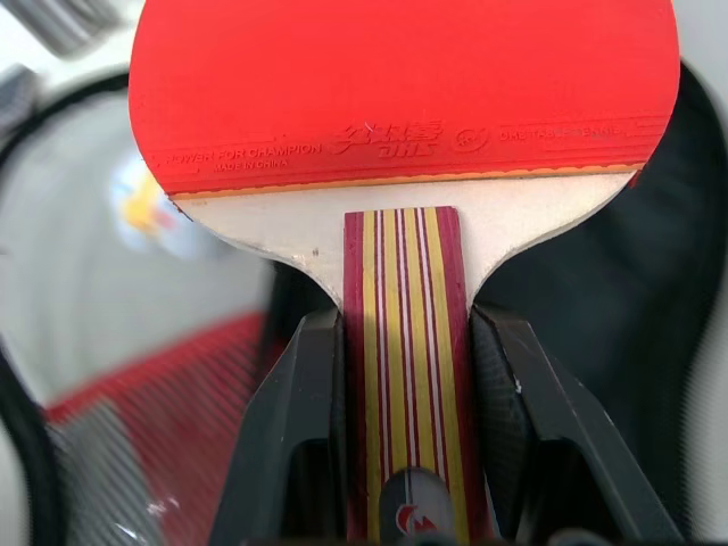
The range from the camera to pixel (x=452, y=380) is 8.0 centimeters.
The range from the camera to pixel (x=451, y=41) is 11.0 centimeters.
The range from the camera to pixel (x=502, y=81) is 10.8 centimeters.
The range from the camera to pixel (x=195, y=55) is 11.5 centimeters.
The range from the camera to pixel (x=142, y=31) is 11.7 centimeters.
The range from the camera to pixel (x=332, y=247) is 10.0 centimeters.
